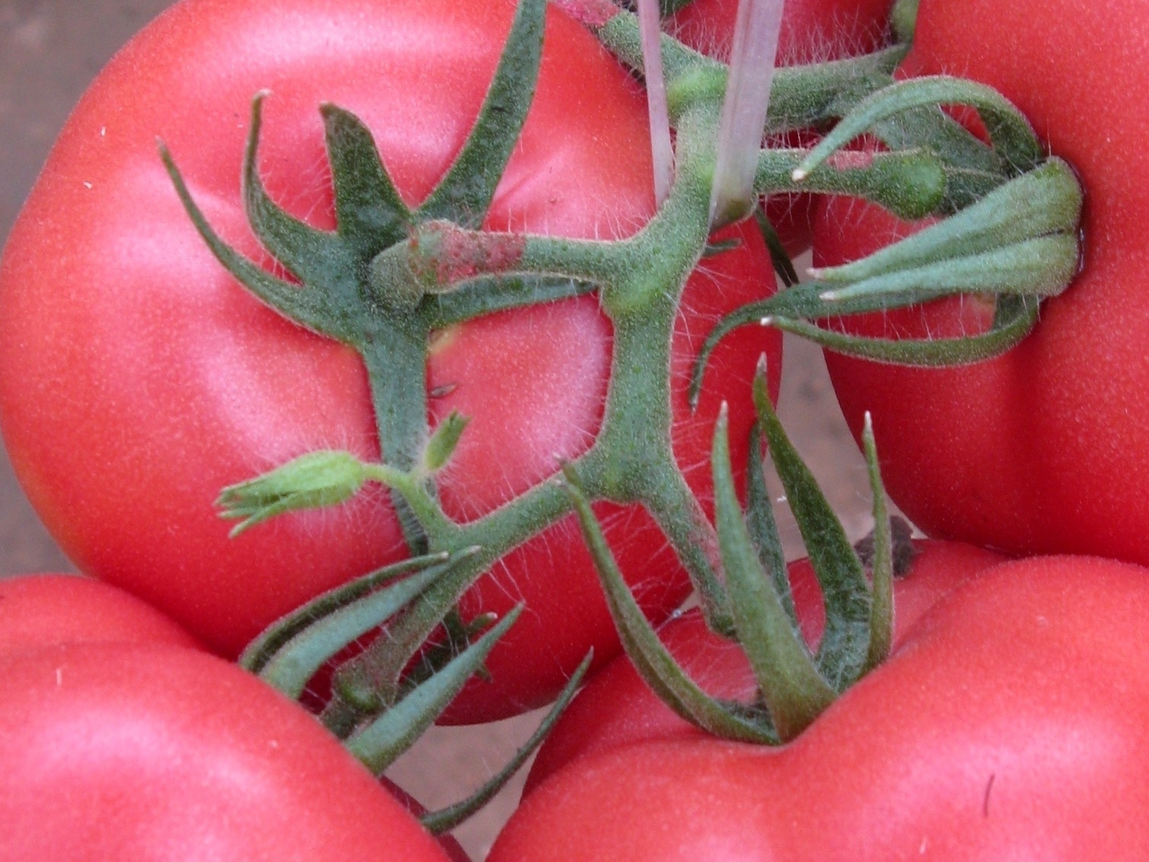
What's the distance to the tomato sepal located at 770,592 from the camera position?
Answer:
23.5 cm
